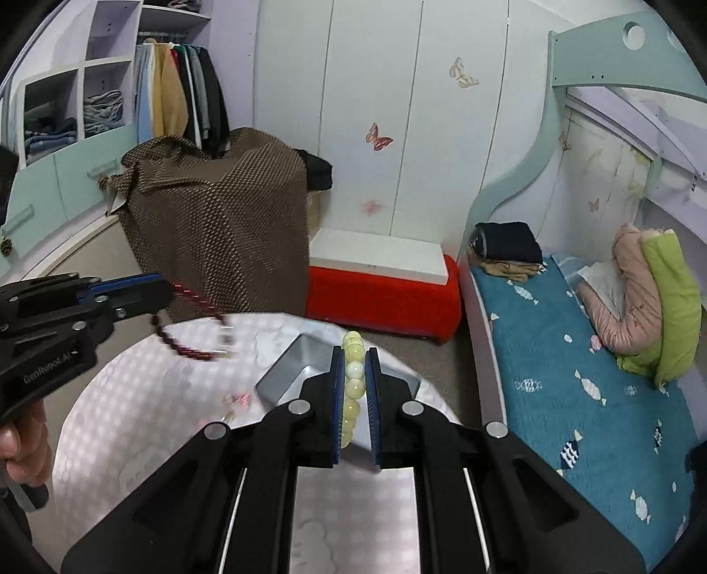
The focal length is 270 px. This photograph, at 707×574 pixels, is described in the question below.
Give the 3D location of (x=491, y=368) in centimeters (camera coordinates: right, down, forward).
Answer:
(43.5, 25.4, 75.1)

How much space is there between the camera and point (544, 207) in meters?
1.104

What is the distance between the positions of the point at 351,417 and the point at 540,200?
144.7 cm

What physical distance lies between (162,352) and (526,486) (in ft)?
1.458

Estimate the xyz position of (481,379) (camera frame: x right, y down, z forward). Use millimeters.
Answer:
(431, 308, 804)

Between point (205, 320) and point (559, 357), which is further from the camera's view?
point (559, 357)

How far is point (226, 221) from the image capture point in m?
0.609

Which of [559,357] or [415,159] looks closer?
[559,357]

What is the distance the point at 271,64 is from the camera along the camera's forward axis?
3.026 feet

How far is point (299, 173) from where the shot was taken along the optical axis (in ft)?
2.935

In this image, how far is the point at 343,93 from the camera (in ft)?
3.285

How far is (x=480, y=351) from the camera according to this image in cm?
87.2

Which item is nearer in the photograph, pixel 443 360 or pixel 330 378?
pixel 330 378

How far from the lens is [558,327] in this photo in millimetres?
822

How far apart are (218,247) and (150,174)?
382mm

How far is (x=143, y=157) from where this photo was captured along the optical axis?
650mm

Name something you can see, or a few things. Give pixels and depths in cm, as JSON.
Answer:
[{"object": "shallow rectangular metallic tray", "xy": [286, 366], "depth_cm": 29.3}, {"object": "teal fish-print cover", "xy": [574, 397], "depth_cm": 57.6}]

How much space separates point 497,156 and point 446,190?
1.039ft
